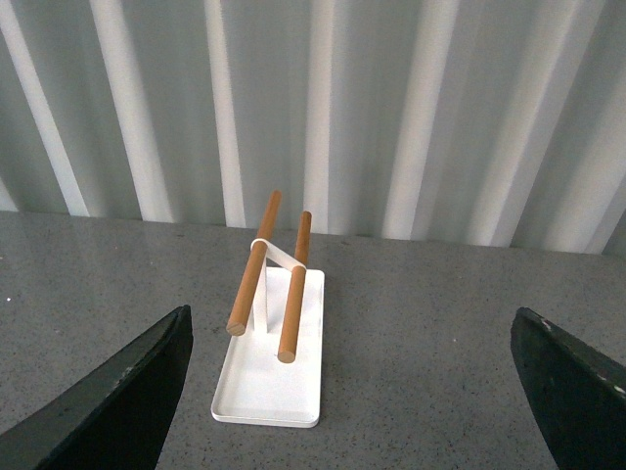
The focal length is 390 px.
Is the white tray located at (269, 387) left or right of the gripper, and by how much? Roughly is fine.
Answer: left: 53 millimetres
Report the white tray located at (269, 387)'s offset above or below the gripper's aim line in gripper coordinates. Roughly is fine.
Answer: down: 266 millimetres
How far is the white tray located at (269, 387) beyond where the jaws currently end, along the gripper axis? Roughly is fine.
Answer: 198 millimetres
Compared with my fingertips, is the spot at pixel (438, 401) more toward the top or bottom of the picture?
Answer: bottom
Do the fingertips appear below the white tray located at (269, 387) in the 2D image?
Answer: no
